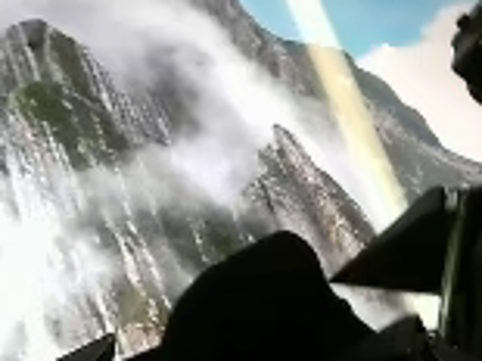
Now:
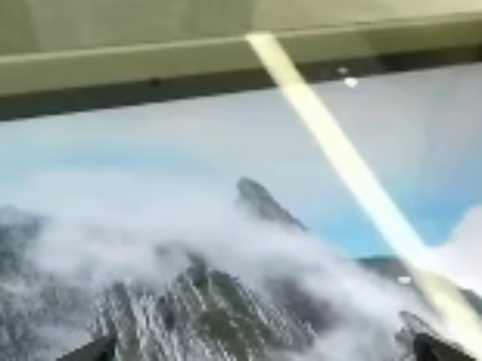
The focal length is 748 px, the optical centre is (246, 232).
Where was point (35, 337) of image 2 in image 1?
out of view
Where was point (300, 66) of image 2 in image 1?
out of view
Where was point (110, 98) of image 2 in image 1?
out of view
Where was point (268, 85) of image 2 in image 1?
out of view
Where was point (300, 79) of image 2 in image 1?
out of view
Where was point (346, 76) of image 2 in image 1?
out of view
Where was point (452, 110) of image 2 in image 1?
out of view
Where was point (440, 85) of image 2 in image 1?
out of view
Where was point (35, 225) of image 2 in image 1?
out of view
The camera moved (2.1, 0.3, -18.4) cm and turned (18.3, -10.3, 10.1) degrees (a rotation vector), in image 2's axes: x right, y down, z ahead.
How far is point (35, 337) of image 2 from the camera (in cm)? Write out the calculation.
Match in image 1: out of view, so can't triangulate
Estimated depth ≈ 65.1 cm
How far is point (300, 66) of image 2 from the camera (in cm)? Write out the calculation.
Match in image 1: out of view, so can't triangulate
Estimated depth ≈ 100.4 cm
